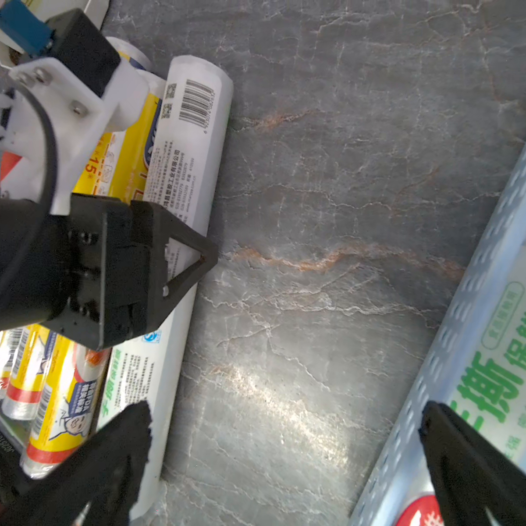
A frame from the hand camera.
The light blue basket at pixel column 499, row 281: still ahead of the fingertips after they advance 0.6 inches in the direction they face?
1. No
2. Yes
2
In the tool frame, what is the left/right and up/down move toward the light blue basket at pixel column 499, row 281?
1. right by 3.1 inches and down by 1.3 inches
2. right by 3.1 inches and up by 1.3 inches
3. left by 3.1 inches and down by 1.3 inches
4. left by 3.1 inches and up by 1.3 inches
2
